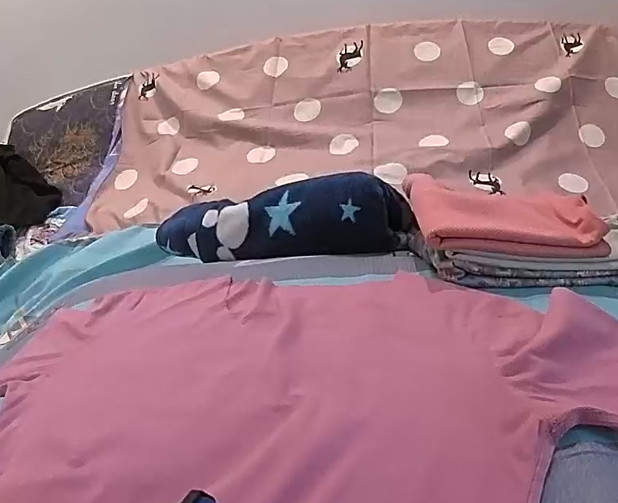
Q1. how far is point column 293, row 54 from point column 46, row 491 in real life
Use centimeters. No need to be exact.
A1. Estimated: 125 centimeters.

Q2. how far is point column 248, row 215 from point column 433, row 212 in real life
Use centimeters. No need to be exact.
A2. Estimated: 26 centimeters.

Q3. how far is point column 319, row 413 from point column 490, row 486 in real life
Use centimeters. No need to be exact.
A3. Estimated: 11 centimeters.

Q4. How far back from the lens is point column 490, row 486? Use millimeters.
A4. 200 millimeters, roughly.

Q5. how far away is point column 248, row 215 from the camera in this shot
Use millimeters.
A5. Approximately 628 millimeters.

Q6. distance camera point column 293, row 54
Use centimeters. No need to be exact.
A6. Looks like 128 centimeters.

